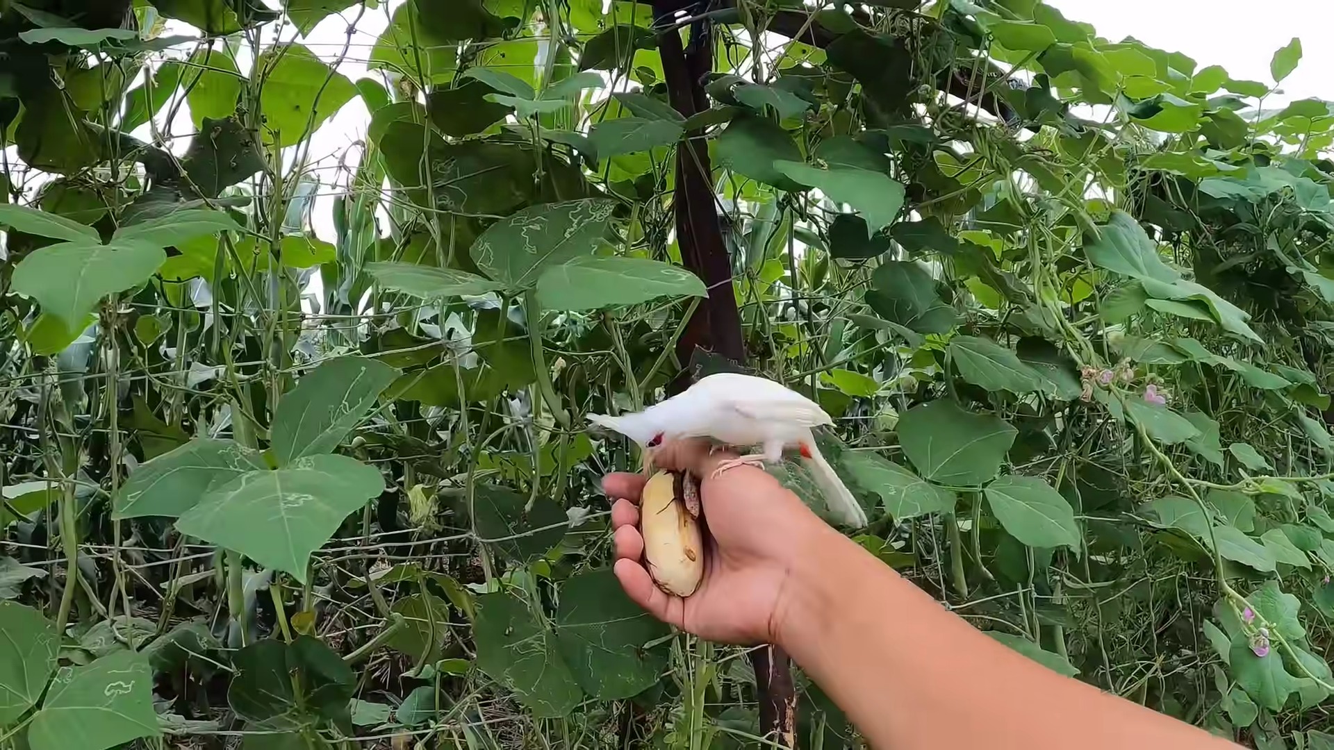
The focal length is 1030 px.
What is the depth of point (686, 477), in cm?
67.3
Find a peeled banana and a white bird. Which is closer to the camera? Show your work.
Peeled banana: at (670, 538), depth ~ 63.8 cm
White bird: at (743, 428), depth ~ 57.7 cm
Comparison: 57.7 < 63.8
Closer to the camera: white bird
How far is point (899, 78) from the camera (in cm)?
69.9
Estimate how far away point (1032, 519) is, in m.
0.622
